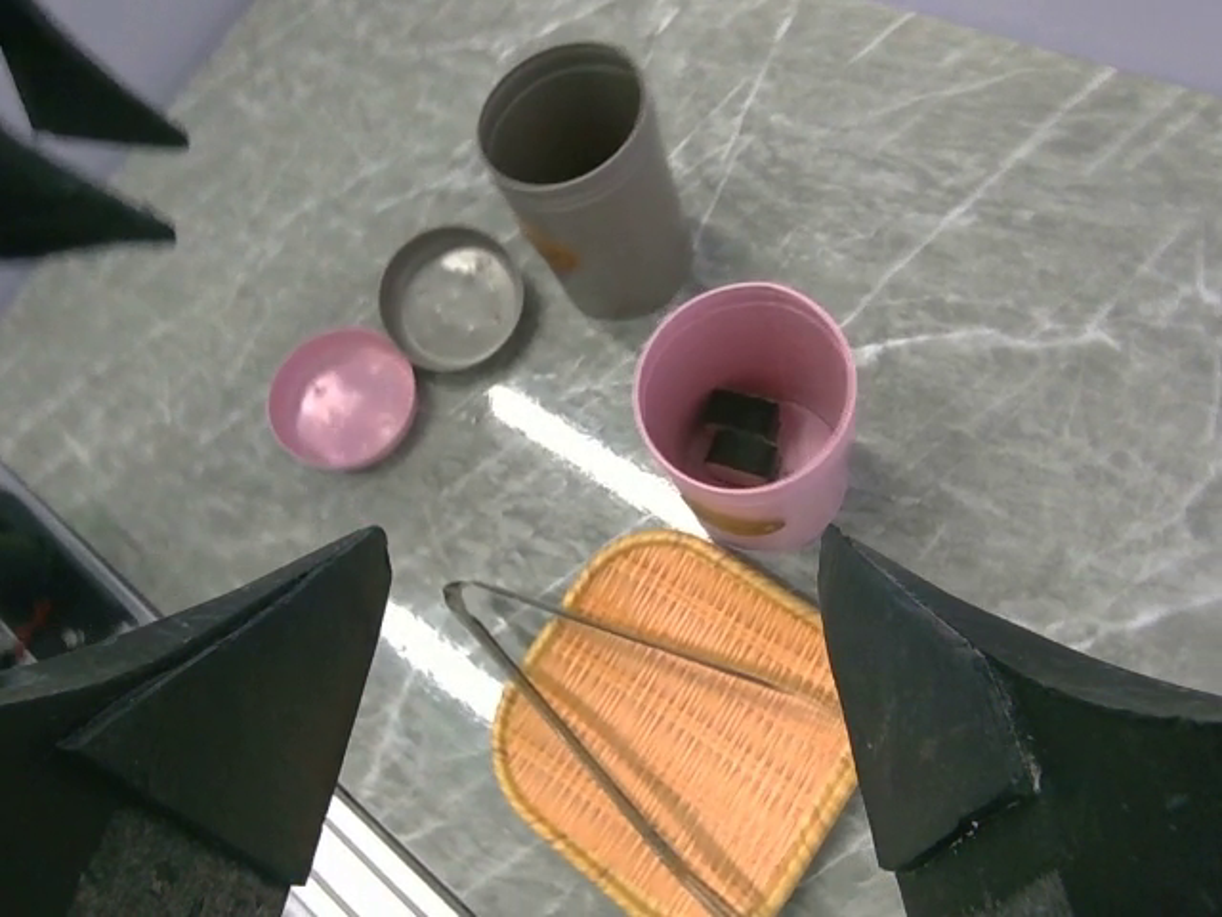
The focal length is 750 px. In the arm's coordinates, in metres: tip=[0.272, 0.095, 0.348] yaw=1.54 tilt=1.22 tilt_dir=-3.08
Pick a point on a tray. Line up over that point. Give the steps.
Tray: at (745, 767)
Where the gripper would land: (756, 658)
Gap right in the picture ~ -0.010 m
Gap up in the picture ~ -0.060 m
Picture right, in the arm's axes = (cos(yaw), sin(yaw)) = (cos(1.54), sin(1.54)) = (0.031, 1.000)
Picture up, in the arm's axes = (-sin(yaw), cos(yaw)) = (-1.000, 0.031)
Move = gap right * picture right + gap up * picture up = -0.010 * (0.031, 1.000) + (-0.060) * (-1.000, 0.031) = (0.060, -0.012) m
Target = tip + move = (0.272, 0.095) + (0.060, -0.012) = (0.332, 0.083) m
Distance to move = sqrt(0.060**2 + (-0.012)**2) = 0.061 m
Already lined up (within 0.02 m)? 0.061 >= 0.02, so no
